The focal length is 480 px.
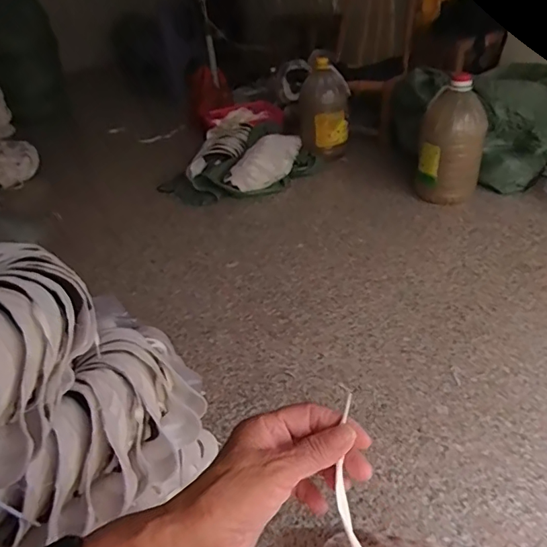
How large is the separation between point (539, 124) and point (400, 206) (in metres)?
0.515

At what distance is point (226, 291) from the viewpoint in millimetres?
1265

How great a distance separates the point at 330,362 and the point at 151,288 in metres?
0.524

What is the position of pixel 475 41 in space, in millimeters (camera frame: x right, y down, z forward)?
(782, -899, 1857)

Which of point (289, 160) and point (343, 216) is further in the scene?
point (289, 160)

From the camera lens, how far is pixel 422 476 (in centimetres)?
84.1

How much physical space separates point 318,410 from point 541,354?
89.3cm

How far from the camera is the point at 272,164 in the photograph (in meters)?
1.678

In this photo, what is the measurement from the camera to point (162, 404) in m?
0.702

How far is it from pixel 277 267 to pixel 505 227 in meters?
0.724

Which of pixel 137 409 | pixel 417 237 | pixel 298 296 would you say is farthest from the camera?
pixel 417 237

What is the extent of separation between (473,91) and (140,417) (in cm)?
135.1

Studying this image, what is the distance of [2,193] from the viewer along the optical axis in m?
1.611

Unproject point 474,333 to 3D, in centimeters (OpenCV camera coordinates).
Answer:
(46.2, 13.9, 110.5)

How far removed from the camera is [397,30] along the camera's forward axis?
2067 mm

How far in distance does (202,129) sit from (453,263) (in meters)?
1.357

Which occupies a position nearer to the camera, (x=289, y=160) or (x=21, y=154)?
(x=21, y=154)

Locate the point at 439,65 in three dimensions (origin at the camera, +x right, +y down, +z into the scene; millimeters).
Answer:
(655, -820, 1891)

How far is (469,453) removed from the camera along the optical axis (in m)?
0.872

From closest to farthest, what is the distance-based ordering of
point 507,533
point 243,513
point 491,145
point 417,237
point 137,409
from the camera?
point 243,513
point 137,409
point 507,533
point 417,237
point 491,145

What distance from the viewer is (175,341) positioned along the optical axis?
1136 millimetres

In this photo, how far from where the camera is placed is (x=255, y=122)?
1976 millimetres

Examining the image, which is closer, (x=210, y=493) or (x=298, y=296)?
(x=210, y=493)
